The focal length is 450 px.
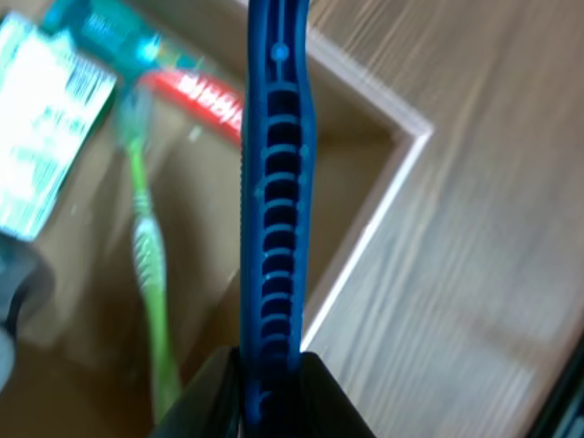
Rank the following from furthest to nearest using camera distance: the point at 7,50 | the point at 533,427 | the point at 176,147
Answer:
the point at 533,427 → the point at 176,147 → the point at 7,50

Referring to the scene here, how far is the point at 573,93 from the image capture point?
0.341m

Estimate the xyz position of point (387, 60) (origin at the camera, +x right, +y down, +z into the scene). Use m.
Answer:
(0.059, -0.099, 0.283)

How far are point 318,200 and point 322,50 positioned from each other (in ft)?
0.274

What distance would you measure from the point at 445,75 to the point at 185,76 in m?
0.174

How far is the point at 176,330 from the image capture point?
264mm

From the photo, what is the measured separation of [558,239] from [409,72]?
0.183 m

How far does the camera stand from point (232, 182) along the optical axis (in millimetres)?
260

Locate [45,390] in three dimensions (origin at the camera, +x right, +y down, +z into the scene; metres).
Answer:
(-0.115, 0.080, 0.204)

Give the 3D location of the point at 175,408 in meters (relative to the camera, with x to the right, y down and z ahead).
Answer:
(-0.017, 0.028, 0.065)

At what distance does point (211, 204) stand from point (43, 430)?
5.33 inches

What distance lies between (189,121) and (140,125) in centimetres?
2.9

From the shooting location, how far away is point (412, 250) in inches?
12.38

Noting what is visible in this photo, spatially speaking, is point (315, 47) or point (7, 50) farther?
point (7, 50)

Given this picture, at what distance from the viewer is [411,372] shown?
0.331 meters

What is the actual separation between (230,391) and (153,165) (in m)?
0.185

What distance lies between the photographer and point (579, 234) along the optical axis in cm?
36.6

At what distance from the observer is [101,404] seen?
223 mm

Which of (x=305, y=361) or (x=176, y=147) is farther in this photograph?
(x=176, y=147)

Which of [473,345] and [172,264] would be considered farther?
[473,345]

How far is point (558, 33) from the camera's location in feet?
1.071

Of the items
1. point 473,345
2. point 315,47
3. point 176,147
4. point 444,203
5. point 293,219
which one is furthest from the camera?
point 473,345

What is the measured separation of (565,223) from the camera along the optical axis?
0.359m
